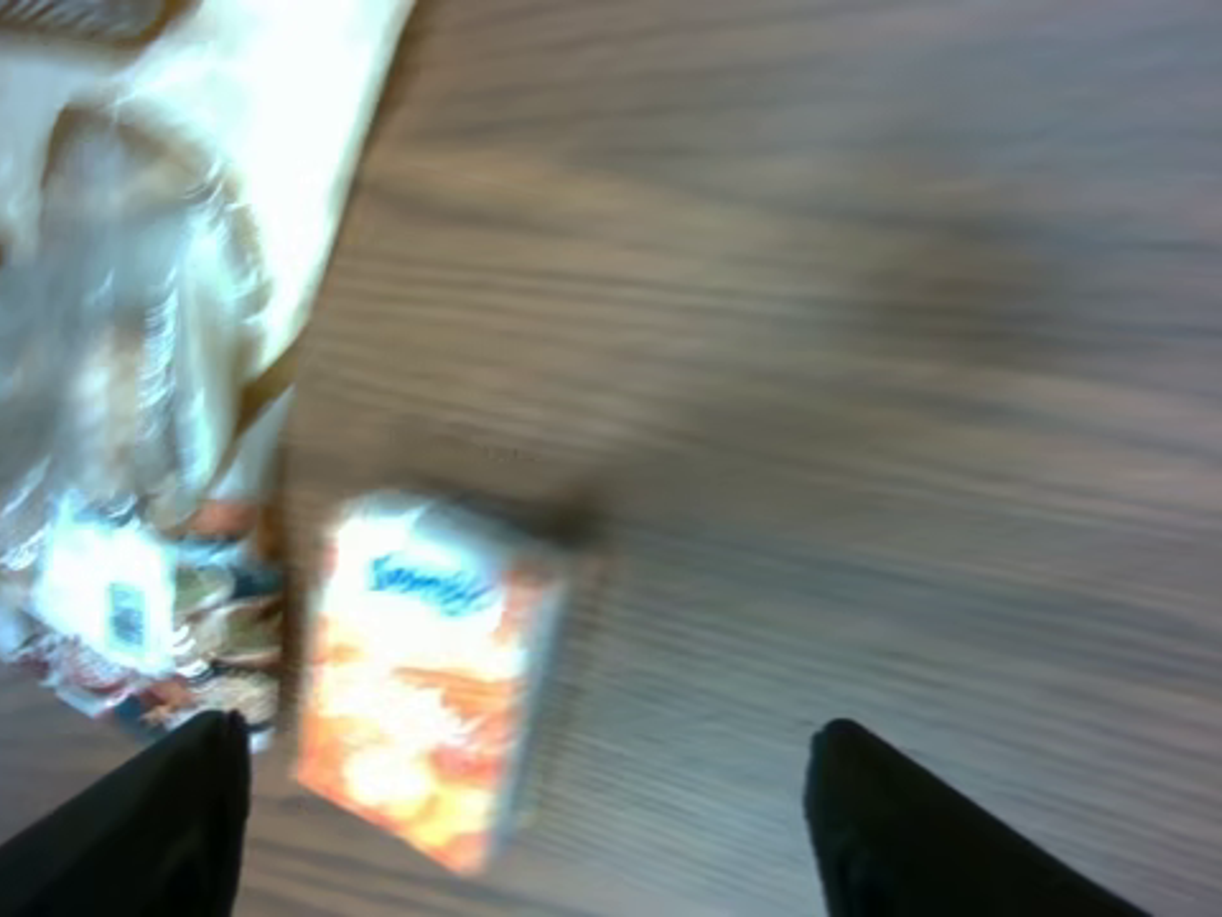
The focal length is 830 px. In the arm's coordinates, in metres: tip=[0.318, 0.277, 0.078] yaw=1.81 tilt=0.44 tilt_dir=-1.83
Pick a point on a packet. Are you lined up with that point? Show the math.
Packet: at (436, 607)
Where the gripper would land: (693, 539)
Offset right in the picture: about -0.047 m
Offset up in the picture: about -0.013 m
Picture right, in the arm's axes = (cos(yaw), sin(yaw)) = (cos(1.81), sin(1.81)) = (-0.237, 0.972)
Picture up, in the arm's axes = (-sin(yaw), cos(yaw)) = (-0.972, -0.237)
Move = offset right * picture right + offset up * picture up = -0.047 * (-0.237, 0.972) + (-0.013) * (-0.972, -0.237) = (0.024, -0.043) m
Target = tip + move = (0.318, 0.277) + (0.024, -0.043) = (0.342, 0.234) m
Distance to move = sqrt(0.024^2 + (-0.043)^2) = 0.049 m
Lined up (within 0.02 m)? 0.049 >= 0.02, so no
